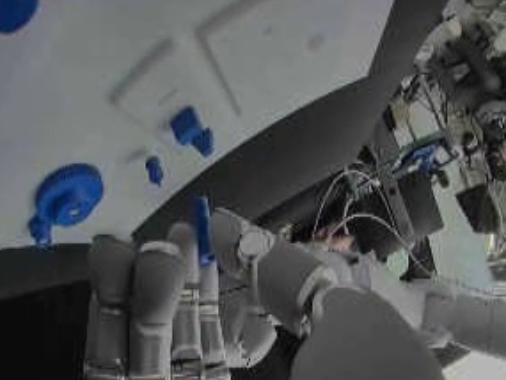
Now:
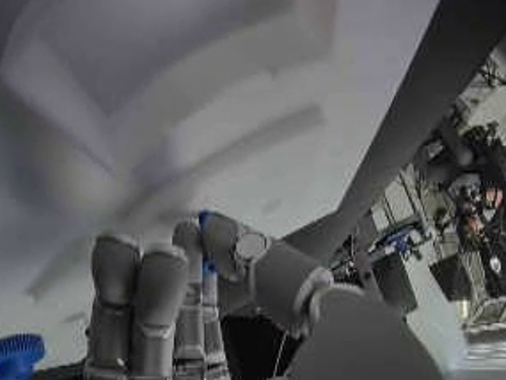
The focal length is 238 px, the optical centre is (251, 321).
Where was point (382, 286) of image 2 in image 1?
[408, 202]
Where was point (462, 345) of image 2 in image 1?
[488, 279]
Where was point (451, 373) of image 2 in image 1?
[476, 307]
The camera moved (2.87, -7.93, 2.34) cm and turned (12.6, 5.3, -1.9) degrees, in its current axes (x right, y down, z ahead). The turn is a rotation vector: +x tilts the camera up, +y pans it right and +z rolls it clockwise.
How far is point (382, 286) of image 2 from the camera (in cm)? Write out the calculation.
Match in image 1: (408, 202)
Lens distortion: too large to triangulate
Depth by eye ≈ 118.6 cm
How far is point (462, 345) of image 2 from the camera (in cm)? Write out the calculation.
Match in image 1: (488, 279)
Lens distortion: too large to triangulate
Depth by eye ≈ 252.5 cm
